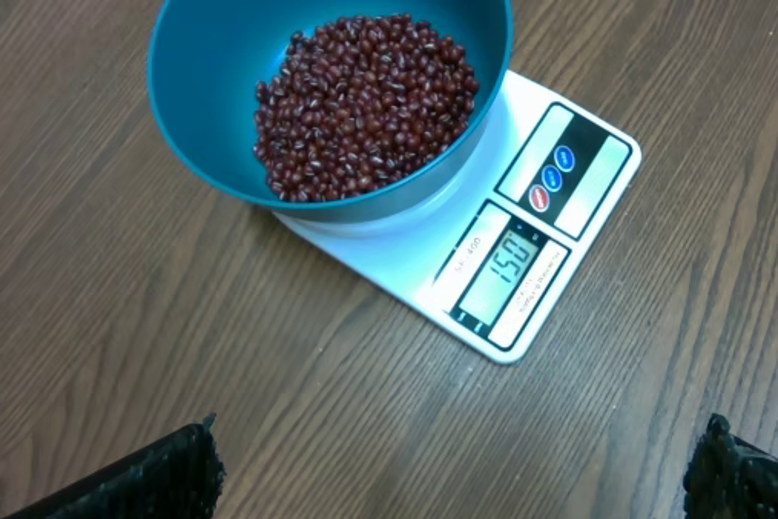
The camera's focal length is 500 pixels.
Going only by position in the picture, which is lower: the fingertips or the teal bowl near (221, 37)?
In the picture, the fingertips appear lower than the teal bowl near (221, 37).
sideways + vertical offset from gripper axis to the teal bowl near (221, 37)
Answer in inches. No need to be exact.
The gripper should go 5 inches left and 3 inches up.
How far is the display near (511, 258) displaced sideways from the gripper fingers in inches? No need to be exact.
Right: 1 inch.
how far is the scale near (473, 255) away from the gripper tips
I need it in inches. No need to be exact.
7 inches.
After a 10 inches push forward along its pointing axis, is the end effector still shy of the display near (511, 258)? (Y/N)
N.
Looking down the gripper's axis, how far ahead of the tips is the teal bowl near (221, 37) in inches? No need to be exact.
9 inches.
